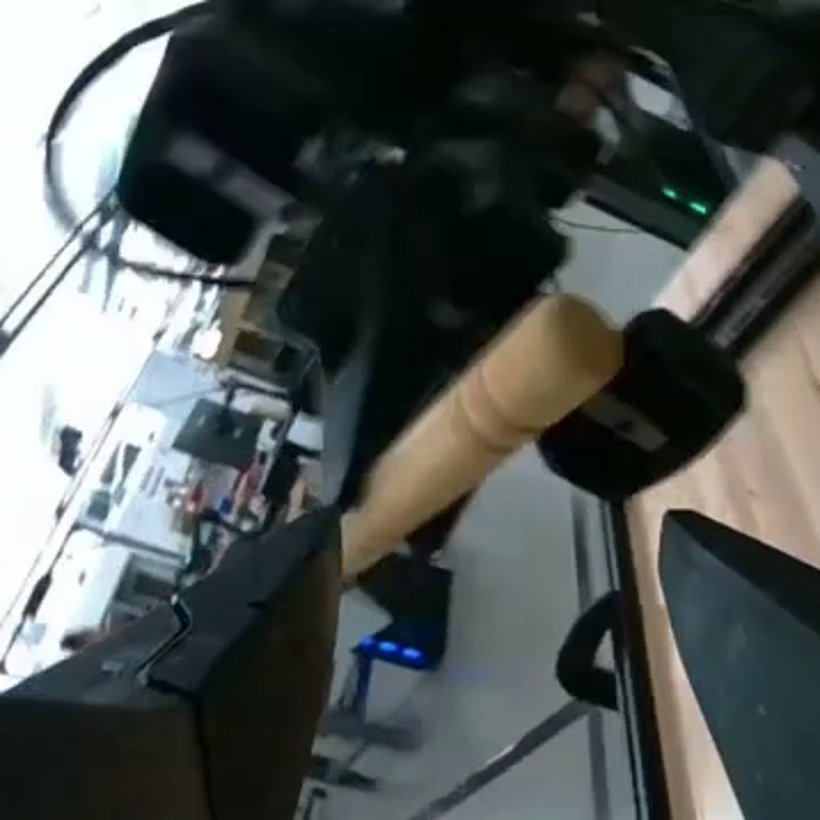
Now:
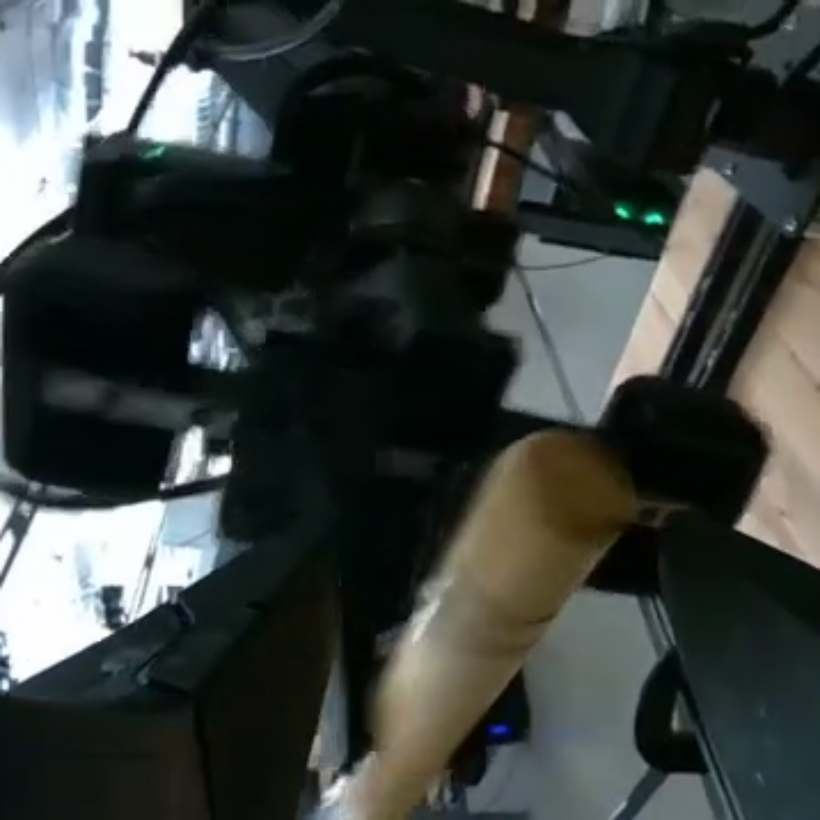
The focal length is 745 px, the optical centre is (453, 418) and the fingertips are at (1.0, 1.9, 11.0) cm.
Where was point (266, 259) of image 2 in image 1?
[379, 99]
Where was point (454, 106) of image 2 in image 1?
[573, 14]
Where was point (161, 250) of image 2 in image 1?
[296, 60]
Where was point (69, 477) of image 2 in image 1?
[169, 227]
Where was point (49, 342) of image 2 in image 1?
[188, 103]
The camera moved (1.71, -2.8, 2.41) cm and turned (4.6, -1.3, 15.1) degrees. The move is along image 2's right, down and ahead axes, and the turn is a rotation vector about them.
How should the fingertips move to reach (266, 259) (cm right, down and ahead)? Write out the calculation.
In image 1: (379, 99)
Lens distortion: small
Without the rotation = (379, 99) rotated by (-4.6, 1.3, -15.1) degrees = (328, 195)
Shift in y = 195 − 259 = -64 px
Pixels from centre = 195 − 418 = -223 px
Depth = (focal length × move down − pixels from centre × move ahead) ÷ shift = (745 × (-2.8) − (-223) × 2.41) ÷ (-64) = (-2086 − (-537.43)) ÷ (-64) = -1548.57 ÷ (-64) = 24.2 cm
Right of the camera = (x − centre x) × depth ÷ focal length = (266 − 453) × 24.2 ÷ 745 = -6.1 cm
Down from the camera = (y − centre y) × depth ÷ focal length = (259 − 418) × 24.2 ÷ 745 = -5.2 cm
Offset = (right, down, depth) − fingertips = (-6.1, -5.2, 24.2) − (1.0, 1.9, 11.0) = (-7.1, -7.1, 13.2) cm
Would the fingertips close on that exact spot? no
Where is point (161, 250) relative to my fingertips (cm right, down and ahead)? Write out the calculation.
In image 1: (296, 60)
Lens distortion: small
Without the rotation = (296, 60) rotated by (-4.6, 1.3, -15.1) degrees = (241, 180)
Shift in x = 241 − 161 = 80 px
Pixels from centre = 241 − 453 = -212 px
Depth = (focal length × move right − pixels from centre × move ahead) ÷ shift = (745 × 1.71 − (-212) × 2.41) ÷ 80 = (1273.95 − (-510.92)) ÷ 80 = 1784.87 ÷ 80 = 22.3 cm
Right of the camera = (x − centre x) × depth ÷ focal length = (161 − 453) × 22.3 ÷ 745 = -8.7 cm
Down from the camera = (y − centre y) × depth ÷ focal length = (250 − 418) × 22.3 ÷ 745 = -5.0 cm
Offset = (right, down, depth) − fingertips = (-8.7, -5.0, 22.3) − (1.0, 1.9, 11.0) = (-9.7, -6.9, 11.3) cm
Would the fingertips close on that exact spot? no
